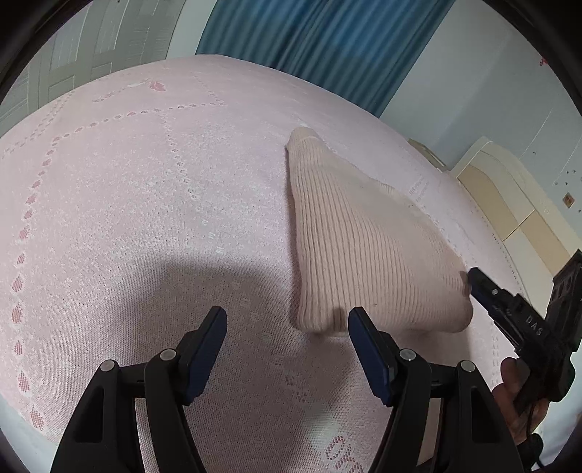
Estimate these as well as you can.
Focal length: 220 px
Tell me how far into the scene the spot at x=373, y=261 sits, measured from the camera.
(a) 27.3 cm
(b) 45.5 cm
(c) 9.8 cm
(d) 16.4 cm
d
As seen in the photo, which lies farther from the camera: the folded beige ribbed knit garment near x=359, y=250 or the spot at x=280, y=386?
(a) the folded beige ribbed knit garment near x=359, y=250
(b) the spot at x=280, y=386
a
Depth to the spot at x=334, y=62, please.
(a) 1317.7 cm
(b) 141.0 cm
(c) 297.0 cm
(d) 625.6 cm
b
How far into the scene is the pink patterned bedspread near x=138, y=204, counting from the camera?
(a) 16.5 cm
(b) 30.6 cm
a
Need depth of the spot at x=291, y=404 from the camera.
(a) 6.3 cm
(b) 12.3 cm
b
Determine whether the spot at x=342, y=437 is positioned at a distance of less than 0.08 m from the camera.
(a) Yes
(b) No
b
